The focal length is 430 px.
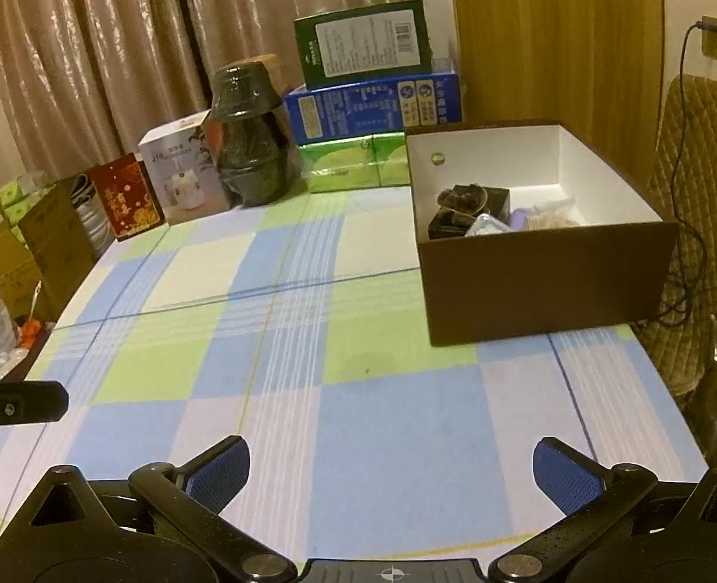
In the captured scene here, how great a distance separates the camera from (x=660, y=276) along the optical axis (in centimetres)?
35.0

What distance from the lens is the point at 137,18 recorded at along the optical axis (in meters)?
1.31

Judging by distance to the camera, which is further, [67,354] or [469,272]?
[67,354]

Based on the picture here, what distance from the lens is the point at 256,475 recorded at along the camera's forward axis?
333mm

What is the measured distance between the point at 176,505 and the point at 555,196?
0.68 m

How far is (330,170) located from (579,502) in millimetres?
711

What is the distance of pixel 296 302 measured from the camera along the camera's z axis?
527 mm

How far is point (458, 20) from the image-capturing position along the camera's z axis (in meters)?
0.73

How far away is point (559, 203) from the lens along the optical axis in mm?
495

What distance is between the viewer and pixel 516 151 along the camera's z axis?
24.61 inches

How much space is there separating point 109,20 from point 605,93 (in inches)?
69.79

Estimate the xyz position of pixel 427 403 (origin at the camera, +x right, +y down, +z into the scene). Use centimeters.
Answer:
(6.0, 9.6, 36.6)

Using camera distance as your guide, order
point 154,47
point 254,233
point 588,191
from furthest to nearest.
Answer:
point 154,47 → point 254,233 → point 588,191

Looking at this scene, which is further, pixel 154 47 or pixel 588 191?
pixel 154 47

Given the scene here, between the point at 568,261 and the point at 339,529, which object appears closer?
the point at 339,529

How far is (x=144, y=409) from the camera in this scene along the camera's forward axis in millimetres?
423

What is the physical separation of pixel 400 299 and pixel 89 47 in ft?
5.89

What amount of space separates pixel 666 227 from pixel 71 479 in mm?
430

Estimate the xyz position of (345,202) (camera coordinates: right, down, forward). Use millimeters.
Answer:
(-23, -151, 730)

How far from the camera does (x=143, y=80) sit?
1.48m

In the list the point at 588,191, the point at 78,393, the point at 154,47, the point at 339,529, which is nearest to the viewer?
the point at 339,529

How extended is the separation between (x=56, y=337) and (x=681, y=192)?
1.22 metres

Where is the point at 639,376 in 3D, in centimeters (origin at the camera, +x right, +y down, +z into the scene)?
(25.6, 7.2, 33.2)
